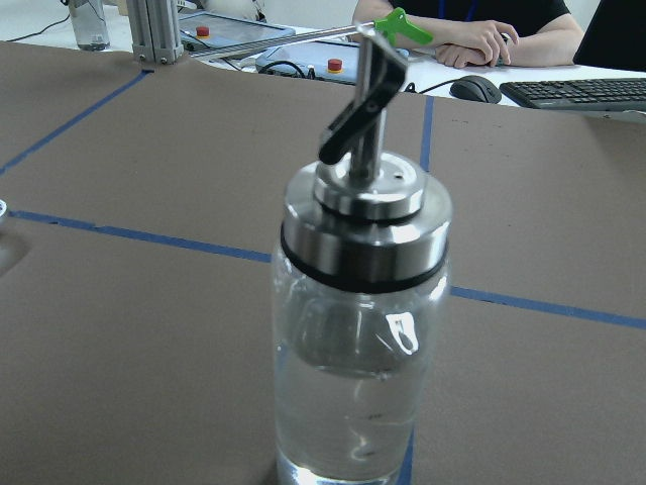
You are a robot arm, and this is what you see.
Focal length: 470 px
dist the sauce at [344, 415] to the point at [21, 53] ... 79 cm
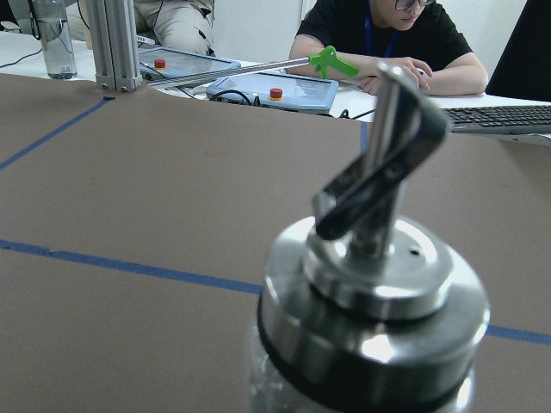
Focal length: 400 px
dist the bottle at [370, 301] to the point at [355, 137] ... 53 cm
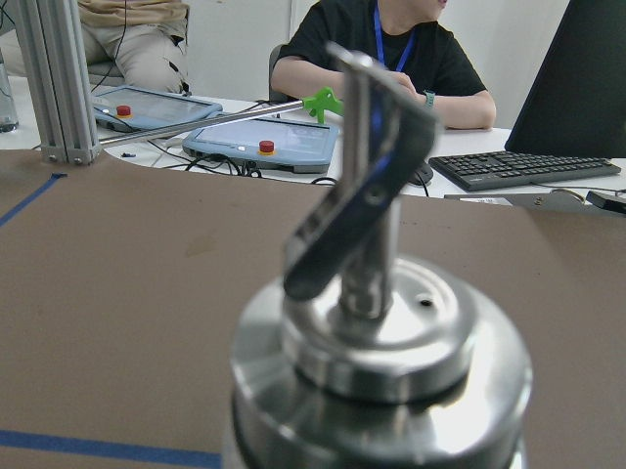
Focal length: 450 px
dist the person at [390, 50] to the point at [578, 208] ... 67 cm
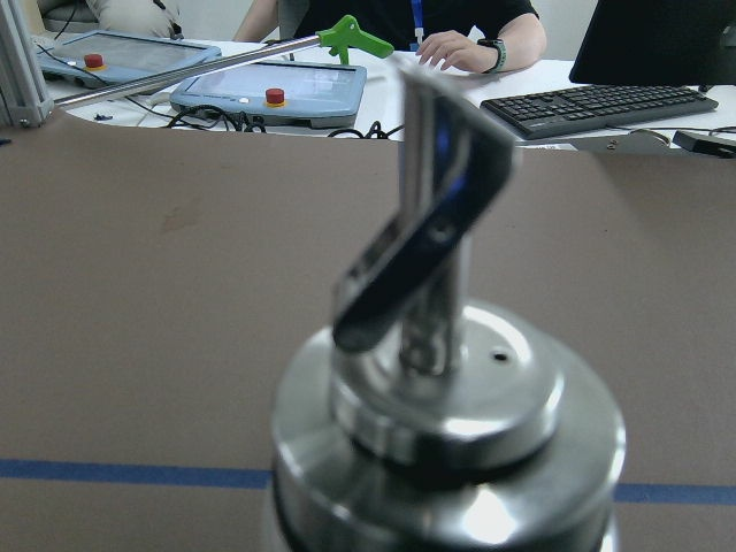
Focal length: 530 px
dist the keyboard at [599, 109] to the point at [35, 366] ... 91 cm
